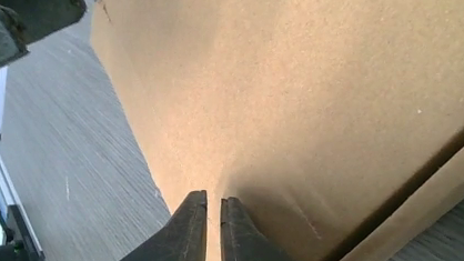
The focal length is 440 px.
How far to go forward till I'm level with the shallow brown cardboard tray near (x=328, y=56)? (Unit: millimetres) A rough figure will do. Spell it out. sixteen millimetres
Should the TCP slide left or right to align with the shallow brown cardboard tray near (x=328, y=56)? right
